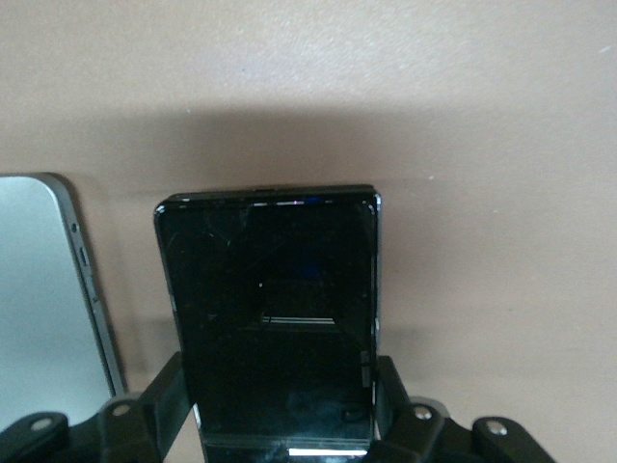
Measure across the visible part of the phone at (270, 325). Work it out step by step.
True span: about 6.9 cm
Opposite edges: (177, 329), (377, 322)
Span in pixels = sqrt((377 - 177)^2 + (329 - 322)^2) = 200 px
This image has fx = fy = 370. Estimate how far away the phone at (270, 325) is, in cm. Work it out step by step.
Distance from the camera = focal length * true span / span in pixels = 370 * 6.9 / 200 = 12.8 cm
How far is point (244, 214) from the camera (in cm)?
11.6
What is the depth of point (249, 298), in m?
0.125
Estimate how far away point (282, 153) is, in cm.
13.5
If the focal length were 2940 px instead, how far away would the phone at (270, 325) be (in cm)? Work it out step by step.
Distance from the camera = focal length * true span / span in pixels = 2940 * 6.9 / 200 = 101.4 cm
